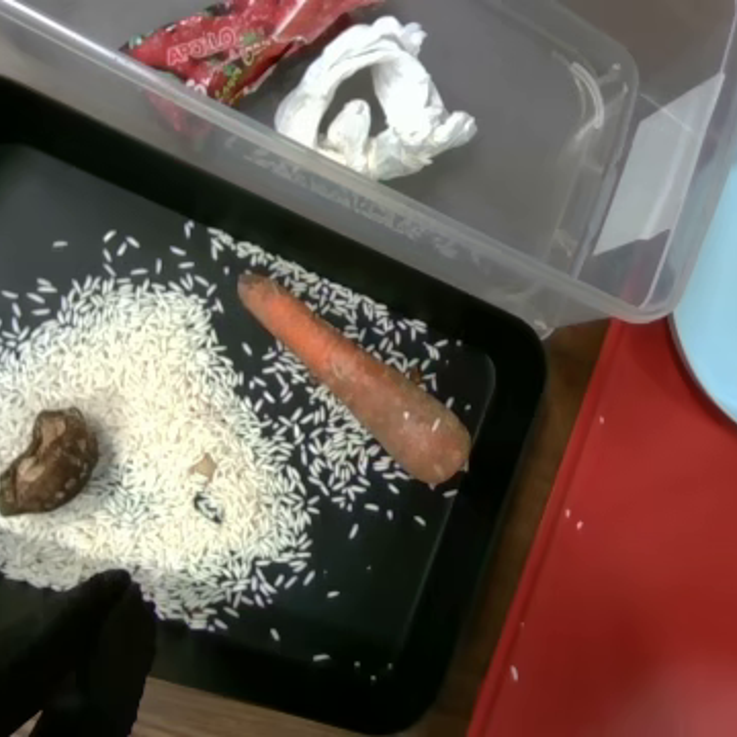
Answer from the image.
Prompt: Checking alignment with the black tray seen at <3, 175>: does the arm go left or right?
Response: Pretty sure it's left.

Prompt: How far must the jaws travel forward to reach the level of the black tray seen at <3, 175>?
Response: 21.6 cm in the pointing direction.

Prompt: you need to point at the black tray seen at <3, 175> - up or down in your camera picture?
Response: In the picture, up.

